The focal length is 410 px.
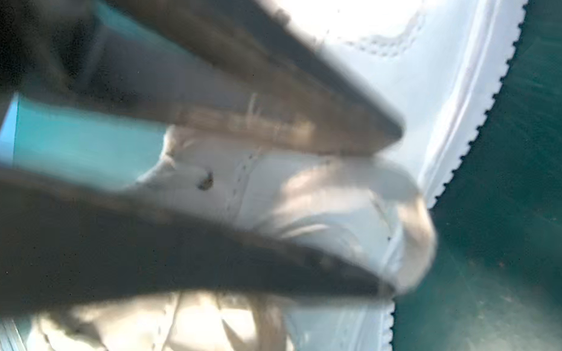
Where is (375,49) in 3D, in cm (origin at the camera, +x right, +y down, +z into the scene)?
(2.3, -2.8, 9.8)

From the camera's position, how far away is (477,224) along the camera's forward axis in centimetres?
12.8

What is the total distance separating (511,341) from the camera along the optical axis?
121 mm

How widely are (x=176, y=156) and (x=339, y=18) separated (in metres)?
0.047

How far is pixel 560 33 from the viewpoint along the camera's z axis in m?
0.114

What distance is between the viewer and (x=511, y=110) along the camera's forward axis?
0.122 metres

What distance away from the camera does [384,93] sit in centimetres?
10.1

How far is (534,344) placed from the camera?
11.7cm

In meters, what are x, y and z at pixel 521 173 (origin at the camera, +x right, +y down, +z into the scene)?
(0.070, -0.001, 0.120)

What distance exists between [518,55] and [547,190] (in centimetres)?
3.8

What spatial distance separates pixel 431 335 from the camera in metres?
0.137

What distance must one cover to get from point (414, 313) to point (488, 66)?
7.9cm

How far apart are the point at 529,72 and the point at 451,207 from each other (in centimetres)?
4.4

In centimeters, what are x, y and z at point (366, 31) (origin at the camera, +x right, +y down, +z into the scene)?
(2.0, -3.2, 9.6)

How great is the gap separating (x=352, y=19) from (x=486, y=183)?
6.7cm

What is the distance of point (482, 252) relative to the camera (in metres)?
0.127

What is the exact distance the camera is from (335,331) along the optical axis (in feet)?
0.363
